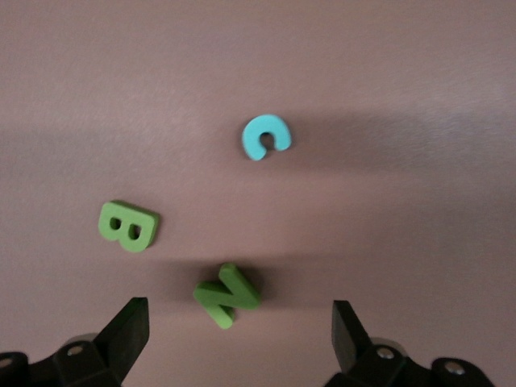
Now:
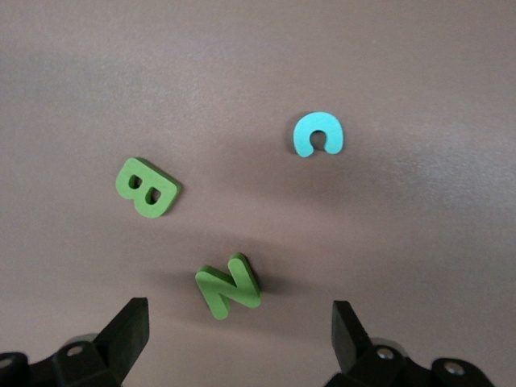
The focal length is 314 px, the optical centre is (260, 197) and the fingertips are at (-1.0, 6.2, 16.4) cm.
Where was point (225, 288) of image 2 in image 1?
[223, 298]
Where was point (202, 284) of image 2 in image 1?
[201, 299]
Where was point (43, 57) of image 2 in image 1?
[7, 135]
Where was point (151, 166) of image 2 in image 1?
[127, 205]
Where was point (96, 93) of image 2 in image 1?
[61, 153]
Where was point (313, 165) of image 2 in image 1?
[270, 165]
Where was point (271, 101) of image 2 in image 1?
[216, 117]
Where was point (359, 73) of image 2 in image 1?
[289, 70]
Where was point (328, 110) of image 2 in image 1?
[269, 111]
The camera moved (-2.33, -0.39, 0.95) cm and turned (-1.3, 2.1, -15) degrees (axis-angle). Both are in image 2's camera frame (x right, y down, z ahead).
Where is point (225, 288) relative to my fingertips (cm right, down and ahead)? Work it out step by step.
In image 1: (223, 298)
Lens distortion: small
With the camera's turn undone = (223, 298) rotated by (1.3, -2.1, 15) degrees = (188, 276)
Disparity in x = 188 - 225 = -37 px
Pixels from centre = 188 - 260 = -72 px
Depth = (focal length × move right - pixels from centre × move ahead) / disparity = (314 × (-2.33) - (-72) × 0.95) / (-37) = (-731.62 - (-68.4)) / (-37) = -663.22 / (-37) = 17.9 cm
Right of the camera = (x - centre x) × depth / focal length = (225 - 260) × 17.9 / 314 = -2.0 cm
Down from the camera = (y - centre y) × depth / focal length = (288 - 197) × 17.9 / 314 = 5.2 cm
Offset = (right, down, depth) - fingertips = (-2.0, 5.2, 17.9) - (-1.0, 6.2, 16.4) = (-1.0, -1.0, 1.5) cm
Between the fingers? no
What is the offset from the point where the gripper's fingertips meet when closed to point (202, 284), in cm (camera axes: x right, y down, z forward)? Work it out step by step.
In image 1: (201, 299)
Lens distortion: small
With the camera's turn undone = (201, 299) rotated by (1.3, -2.1, 15) degrees = (166, 272)
Disparity in x = 166 - 202 = -36 px
Pixels from centre = 166 - 260 = -94 px
Depth = (focal length × move right - pixels from centre × move ahead) / disparity = (314 × (-2.33) - (-94) × 0.95) / (-36) = (-731.62 - (-89.3)) / (-36) = -642.32 / (-36) = 17.8 cm
Right of the camera = (x - centre x) × depth / focal length = (202 - 260) × 17.8 / 314 = -3.3 cm
Down from the camera = (y - centre y) × depth / focal length = (284 - 197) × 17.8 / 314 = 4.9 cm
Offset = (right, down, depth) - fingertips = (-3.3, 4.9, 17.8) - (-1.0, 6.2, 16.4) = (-2.3, -1.3, 1.4) cm
Between the fingers? no
